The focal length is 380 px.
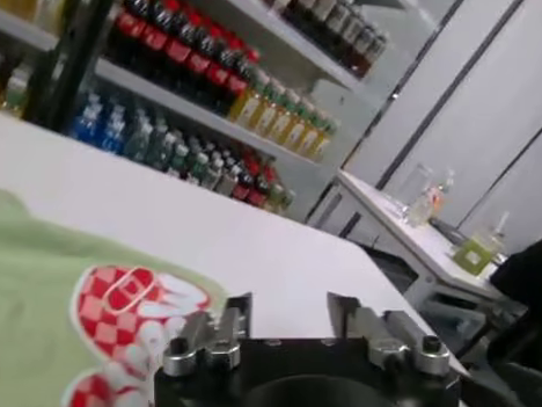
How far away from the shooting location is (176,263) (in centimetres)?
37.0

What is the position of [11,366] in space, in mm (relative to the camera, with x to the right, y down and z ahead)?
(-147, 92, 212)

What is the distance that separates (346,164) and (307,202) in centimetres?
28.6

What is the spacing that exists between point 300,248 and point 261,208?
967 millimetres

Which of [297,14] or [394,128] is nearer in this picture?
[297,14]

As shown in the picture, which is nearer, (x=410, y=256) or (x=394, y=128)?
(x=410, y=256)

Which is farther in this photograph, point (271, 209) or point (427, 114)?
point (427, 114)

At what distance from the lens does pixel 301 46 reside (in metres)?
1.25

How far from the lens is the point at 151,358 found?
0.891ft

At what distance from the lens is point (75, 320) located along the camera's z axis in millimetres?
260

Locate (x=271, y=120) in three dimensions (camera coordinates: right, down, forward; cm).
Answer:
(0.2, -29.6, 135.6)

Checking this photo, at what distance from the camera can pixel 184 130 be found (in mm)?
1459

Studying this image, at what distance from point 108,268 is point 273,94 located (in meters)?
1.09

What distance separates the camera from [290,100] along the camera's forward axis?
1.35m

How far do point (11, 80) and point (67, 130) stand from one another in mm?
174

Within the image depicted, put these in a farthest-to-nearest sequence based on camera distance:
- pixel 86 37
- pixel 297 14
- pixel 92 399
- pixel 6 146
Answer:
pixel 297 14
pixel 86 37
pixel 6 146
pixel 92 399

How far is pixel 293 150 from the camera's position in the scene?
147.1 cm

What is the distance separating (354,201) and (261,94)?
490mm

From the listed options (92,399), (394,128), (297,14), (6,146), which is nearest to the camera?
(92,399)

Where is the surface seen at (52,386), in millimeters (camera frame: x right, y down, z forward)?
(-127, 106, 218)

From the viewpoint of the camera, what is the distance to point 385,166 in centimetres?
252.4

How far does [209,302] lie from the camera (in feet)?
1.17

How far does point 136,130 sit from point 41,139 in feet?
2.67
